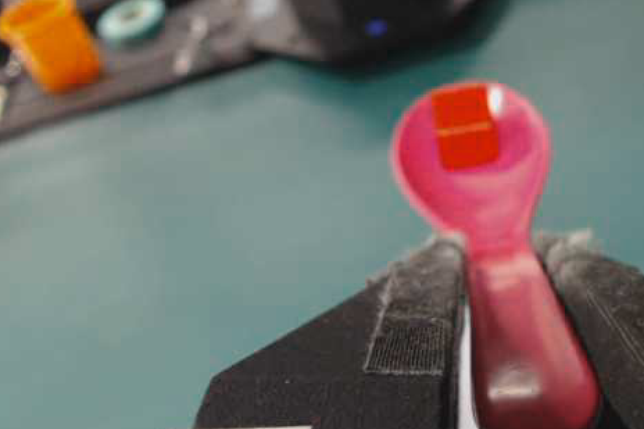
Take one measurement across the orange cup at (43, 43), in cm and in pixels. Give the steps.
Physical span ≈ 5.3 cm
Edge pixels: (18, 54), (85, 27)
Apparent span = √((85 - 18)² + (54 - 27)²) = 72 px
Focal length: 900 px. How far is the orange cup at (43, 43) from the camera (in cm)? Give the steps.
Depth = focal length × physical span / apparent span = 900 × 5.3 / 72 = 66.2 cm
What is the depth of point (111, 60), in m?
0.73
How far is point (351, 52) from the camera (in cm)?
61.9
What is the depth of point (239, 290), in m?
0.50
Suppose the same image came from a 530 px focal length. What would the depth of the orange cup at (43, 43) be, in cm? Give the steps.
Depth = focal length × physical span / apparent span = 530 × 5.3 / 72 = 39.0 cm
